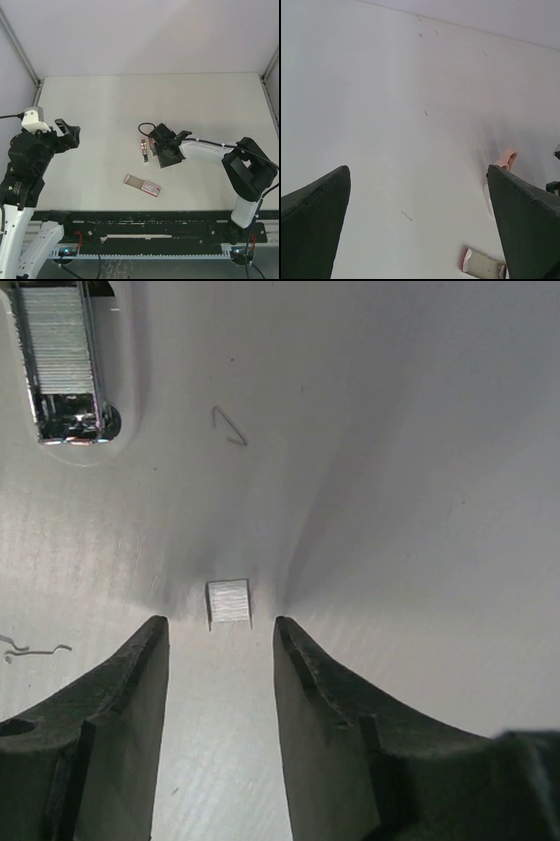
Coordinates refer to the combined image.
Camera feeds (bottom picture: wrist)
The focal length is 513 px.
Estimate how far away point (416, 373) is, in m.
0.125
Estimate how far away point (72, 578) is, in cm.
15.1
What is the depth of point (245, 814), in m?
0.198
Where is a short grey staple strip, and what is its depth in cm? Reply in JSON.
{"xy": [230, 602], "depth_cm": 15.5}
